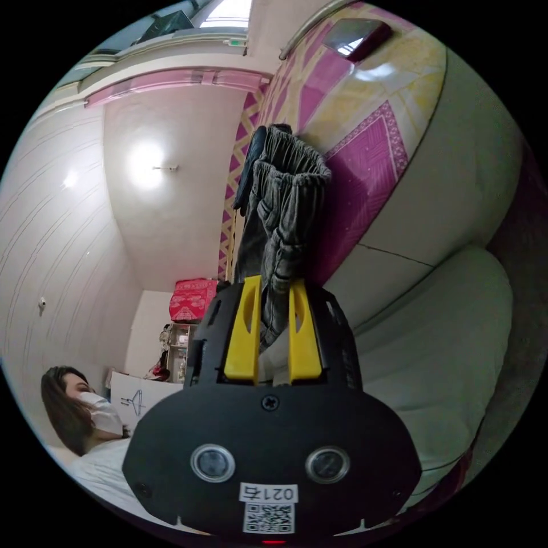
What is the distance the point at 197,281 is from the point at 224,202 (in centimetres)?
169.0

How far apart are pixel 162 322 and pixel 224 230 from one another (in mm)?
2335

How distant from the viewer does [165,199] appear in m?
1.68

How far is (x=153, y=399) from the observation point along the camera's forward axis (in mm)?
1532

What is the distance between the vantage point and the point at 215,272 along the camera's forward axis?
9.589 ft

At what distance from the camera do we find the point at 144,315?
8.954ft

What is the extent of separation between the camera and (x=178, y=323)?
2.68 meters

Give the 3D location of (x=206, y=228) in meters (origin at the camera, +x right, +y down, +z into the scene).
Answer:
(-0.999, -0.723, 2.167)

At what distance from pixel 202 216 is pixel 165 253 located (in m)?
1.06

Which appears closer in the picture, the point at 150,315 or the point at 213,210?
the point at 213,210

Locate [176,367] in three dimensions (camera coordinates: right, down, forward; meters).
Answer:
(-1.796, 1.609, 2.337)

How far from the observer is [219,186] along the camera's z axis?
170.0cm

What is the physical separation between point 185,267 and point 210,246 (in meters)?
0.75

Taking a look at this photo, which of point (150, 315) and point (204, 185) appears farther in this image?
point (150, 315)

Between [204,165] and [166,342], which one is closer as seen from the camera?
[204,165]

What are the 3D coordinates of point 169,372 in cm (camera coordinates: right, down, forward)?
(-177.6, 157.3, 210.5)

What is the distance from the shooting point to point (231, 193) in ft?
5.88

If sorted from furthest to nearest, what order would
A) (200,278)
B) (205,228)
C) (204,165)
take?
(200,278) > (205,228) > (204,165)

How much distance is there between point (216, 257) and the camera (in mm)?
2640

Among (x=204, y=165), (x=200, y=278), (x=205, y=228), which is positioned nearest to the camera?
(x=204, y=165)

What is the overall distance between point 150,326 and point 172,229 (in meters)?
2.09

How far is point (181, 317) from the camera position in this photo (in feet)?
8.58

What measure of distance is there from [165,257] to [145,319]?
1485 mm
